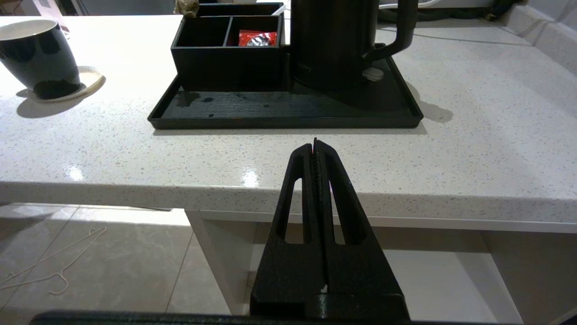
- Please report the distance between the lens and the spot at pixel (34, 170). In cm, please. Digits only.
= 31.1
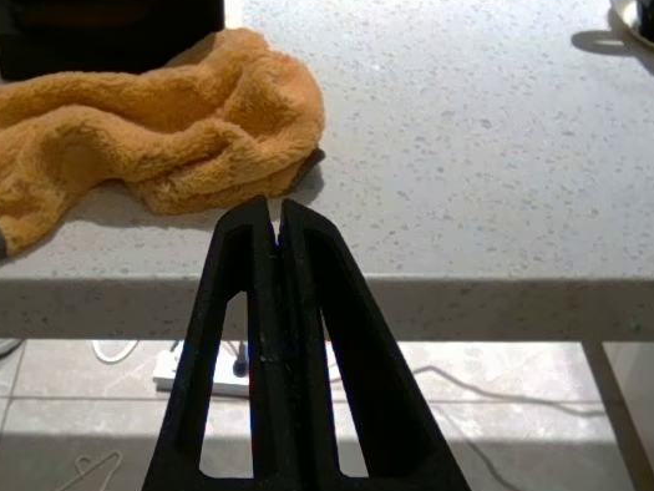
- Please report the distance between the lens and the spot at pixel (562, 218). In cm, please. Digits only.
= 37.4
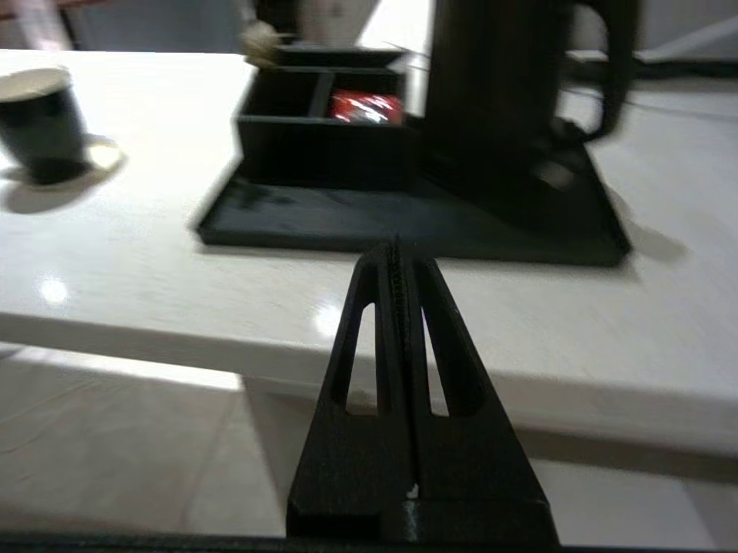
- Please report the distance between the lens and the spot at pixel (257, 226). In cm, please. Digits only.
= 40.9
